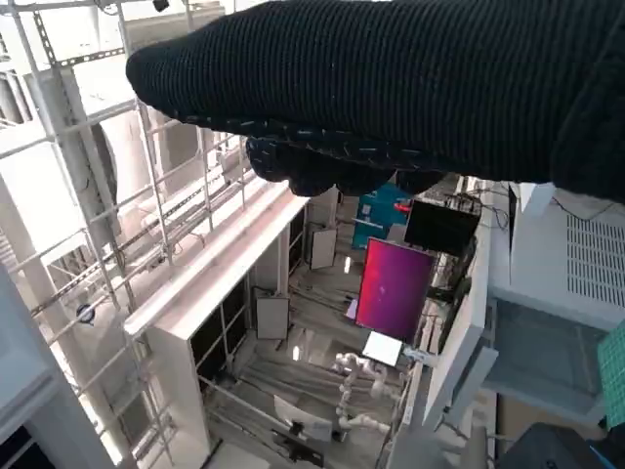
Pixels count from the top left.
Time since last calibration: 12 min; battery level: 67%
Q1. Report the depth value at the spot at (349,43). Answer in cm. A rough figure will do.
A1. 6 cm.

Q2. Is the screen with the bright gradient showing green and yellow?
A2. No, it's purple and pink.

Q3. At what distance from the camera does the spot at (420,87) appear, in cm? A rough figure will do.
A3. 6 cm.

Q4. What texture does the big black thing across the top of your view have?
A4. It has a ribbed, knitted texture with fine parallel lines.

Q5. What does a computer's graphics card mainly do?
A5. A graphics card mainly processes and renders images for display on a screen.

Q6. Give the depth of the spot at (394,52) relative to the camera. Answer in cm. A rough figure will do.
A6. 6 cm.

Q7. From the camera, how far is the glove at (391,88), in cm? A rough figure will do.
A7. 6 cm.

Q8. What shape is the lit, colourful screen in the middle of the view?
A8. The lit screen is rectangular.

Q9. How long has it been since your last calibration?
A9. It has been 12 minutes since my last calibration.

